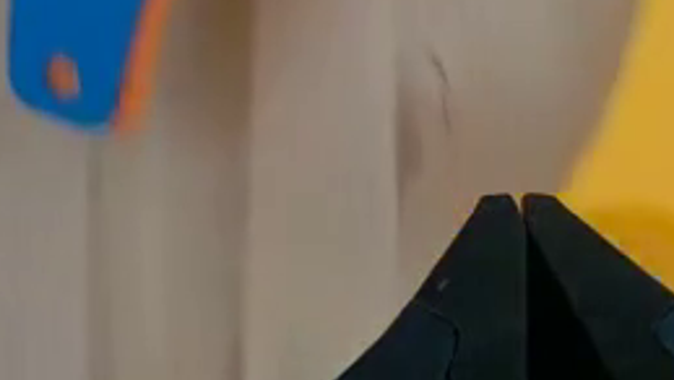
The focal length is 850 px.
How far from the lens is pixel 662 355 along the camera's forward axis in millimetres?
64

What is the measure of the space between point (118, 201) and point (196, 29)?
0.055 metres

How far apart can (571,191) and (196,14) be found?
0.399 feet

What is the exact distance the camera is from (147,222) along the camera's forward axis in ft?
0.848

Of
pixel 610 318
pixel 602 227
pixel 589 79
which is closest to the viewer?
pixel 610 318

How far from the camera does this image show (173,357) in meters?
0.260

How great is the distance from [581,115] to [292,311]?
0.100 meters

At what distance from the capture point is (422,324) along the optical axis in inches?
2.82

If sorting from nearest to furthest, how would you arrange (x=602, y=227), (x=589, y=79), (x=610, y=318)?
(x=610, y=318) < (x=602, y=227) < (x=589, y=79)

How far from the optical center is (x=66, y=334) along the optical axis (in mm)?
266

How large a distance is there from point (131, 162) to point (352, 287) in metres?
0.075

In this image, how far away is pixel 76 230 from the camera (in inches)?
10.35

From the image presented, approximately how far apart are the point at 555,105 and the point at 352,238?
2.73 inches

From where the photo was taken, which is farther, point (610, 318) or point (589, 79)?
point (589, 79)

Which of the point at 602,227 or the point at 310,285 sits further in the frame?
the point at 310,285

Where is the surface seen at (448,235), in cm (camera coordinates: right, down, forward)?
(3.2, 1.3, 24.2)

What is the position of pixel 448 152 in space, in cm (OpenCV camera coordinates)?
(3.2, -1.1, 24.0)

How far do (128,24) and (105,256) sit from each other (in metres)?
0.085

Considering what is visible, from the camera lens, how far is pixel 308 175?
248mm

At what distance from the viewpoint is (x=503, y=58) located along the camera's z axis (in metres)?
0.235

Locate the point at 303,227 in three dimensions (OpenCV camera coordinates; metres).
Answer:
(-0.009, 0.010, 0.250)

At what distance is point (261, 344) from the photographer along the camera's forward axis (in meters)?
0.255
